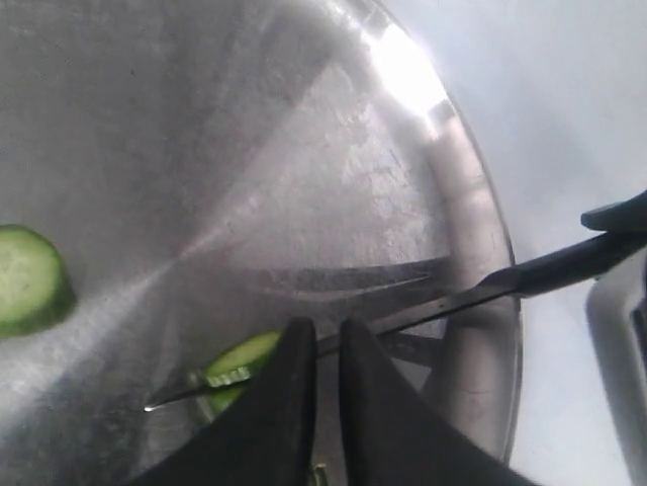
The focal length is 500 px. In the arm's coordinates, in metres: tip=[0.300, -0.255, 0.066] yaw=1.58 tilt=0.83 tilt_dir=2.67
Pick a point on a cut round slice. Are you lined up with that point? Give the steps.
Cut round slice: pixel (36, 294)
Going straight down, the gripper lands at: (263, 366)
Error right in the image ≈ -0.064 m
Error up in the image ≈ 0.015 m
Image right, in the arm's axes = (cos(yaw), sin(yaw)) = (cos(1.58), sin(1.58)) = (-0.009, 1.000)
Image up, in the arm's axes = (-sin(yaw), cos(yaw)) = (-1.000, -0.009)
Move = error right × image right + error up × image up = -0.064 × (-0.009, 1.000) + 0.015 × (-1.000, -0.009) = (-0.014, -0.064) m
Target = tip + move = (0.300, -0.255) + (-0.014, -0.064) = (0.286, -0.319) m
Length of the move = √((-0.014)² + (-0.064)²) = 0.066 m
Lined up (within 0.02 m)? 0.066 ≥ 0.02, so no
